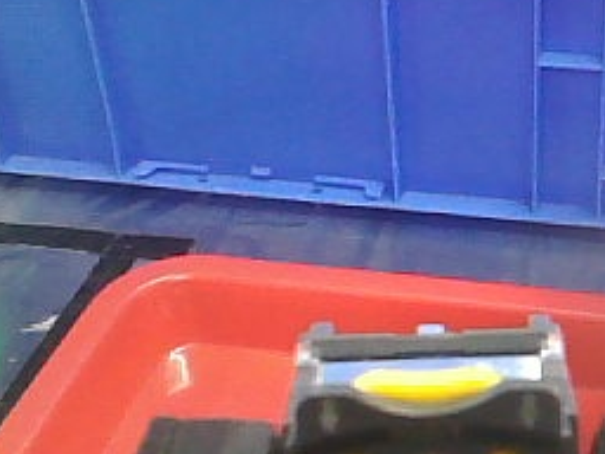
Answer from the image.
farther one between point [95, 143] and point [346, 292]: point [95, 143]
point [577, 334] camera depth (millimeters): 428
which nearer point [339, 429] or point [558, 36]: point [339, 429]
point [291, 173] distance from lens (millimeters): 560
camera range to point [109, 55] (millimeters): 551
